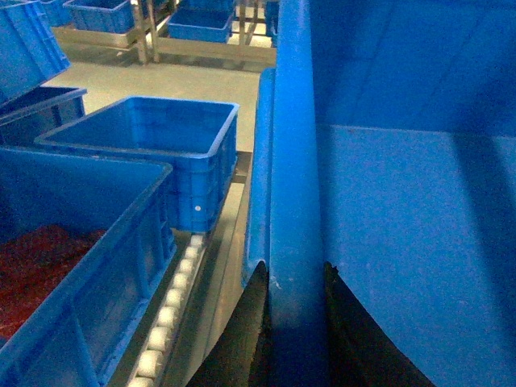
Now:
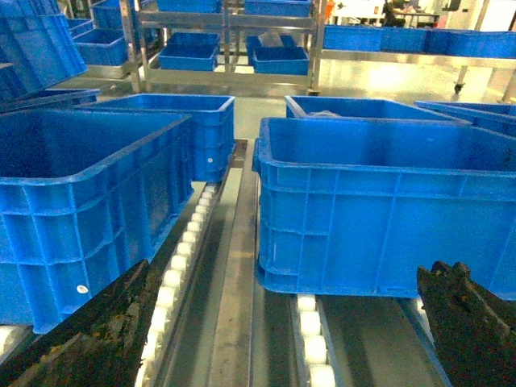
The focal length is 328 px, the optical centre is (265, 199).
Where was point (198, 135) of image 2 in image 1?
[184, 180]
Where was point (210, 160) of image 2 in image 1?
[197, 208]
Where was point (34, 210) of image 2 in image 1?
out of view
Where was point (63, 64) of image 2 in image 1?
[36, 67]
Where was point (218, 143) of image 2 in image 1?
[208, 190]
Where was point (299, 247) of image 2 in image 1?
out of view
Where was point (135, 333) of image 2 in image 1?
on the gripper
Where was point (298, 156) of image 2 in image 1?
hidden
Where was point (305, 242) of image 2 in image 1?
out of view
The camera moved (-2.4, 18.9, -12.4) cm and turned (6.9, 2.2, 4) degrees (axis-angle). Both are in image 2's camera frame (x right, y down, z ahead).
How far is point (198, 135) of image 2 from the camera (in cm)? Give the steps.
In image 1: (184, 180)
Lens distortion: small
Without the rotation = (184, 180) rotated by (-6.9, -2.2, -4) degrees = (171, 226)
Disparity in y = 226 − 135 = 91 px
Pixels from centre = 226 − 199 = 27 px
Depth = (focal length × move down − pixels from centre × move ahead) ÷ disparity = (328 × 18.9 − 27 × (-12.4)) ÷ 91 = (6199.2 − (-334.8)) ÷ 91 = 6534 ÷ 91 = 71.8 cm
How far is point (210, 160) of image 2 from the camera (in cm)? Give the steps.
In image 1: (197, 208)
Lens distortion: small
Without the rotation = (197, 208) rotated by (-6.9, -2.2, -4) degrees = (185, 253)
Disparity in y = 253 − 160 = 93 px
Pixels from centre = 253 − 199 = 54 px
Depth = (focal length × move down − pixels from centre × move ahead) ÷ disparity = (328 × 18.9 − 54 × (-12.4)) ÷ 93 = (6199.2 − (-669.6)) ÷ 93 = 6868.8 ÷ 93 = 73.9 cm
